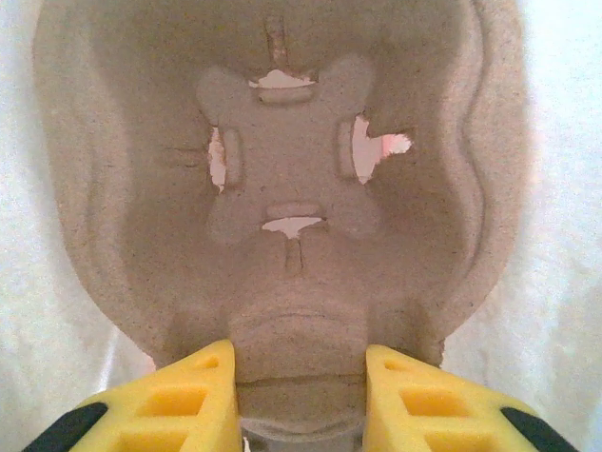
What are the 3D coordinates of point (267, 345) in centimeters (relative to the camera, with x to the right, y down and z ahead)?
(-0.7, 2.6, 8.2)

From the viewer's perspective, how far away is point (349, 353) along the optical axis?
0.083 metres

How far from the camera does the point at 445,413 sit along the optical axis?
0.071 m

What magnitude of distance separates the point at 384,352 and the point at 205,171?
0.250ft

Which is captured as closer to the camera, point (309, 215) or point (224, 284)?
point (224, 284)

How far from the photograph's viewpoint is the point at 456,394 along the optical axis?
6.9 cm

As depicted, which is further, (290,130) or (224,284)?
(290,130)

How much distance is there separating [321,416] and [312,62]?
0.325ft

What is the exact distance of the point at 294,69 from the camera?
11.7 centimetres

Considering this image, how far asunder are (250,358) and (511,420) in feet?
0.165

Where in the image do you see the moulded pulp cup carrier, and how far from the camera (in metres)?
(292, 186), 0.121 metres

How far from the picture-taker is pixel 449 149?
0.093 m

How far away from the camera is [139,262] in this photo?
0.311 ft

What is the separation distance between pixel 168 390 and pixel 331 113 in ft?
0.298

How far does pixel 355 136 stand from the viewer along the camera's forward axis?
0.400 feet

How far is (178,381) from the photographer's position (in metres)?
0.072

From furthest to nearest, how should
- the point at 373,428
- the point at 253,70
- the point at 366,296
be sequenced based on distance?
1. the point at 253,70
2. the point at 366,296
3. the point at 373,428

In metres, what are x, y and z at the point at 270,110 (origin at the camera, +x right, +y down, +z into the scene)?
(-0.010, -0.037, 0.120)
